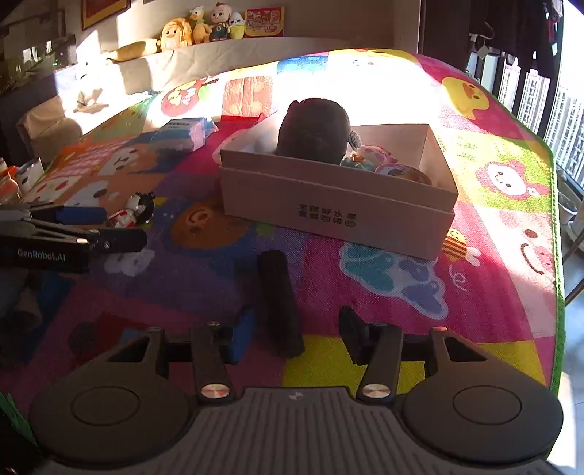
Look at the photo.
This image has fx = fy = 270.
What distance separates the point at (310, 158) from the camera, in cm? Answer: 24.6 centimeters
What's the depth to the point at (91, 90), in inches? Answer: 58.6 inches
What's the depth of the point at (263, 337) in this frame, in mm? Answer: 165 millimeters
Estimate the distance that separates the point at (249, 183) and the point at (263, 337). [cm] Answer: 12.5 centimeters
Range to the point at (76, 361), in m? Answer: 0.134 meters
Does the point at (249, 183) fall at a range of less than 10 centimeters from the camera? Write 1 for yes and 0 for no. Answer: 0
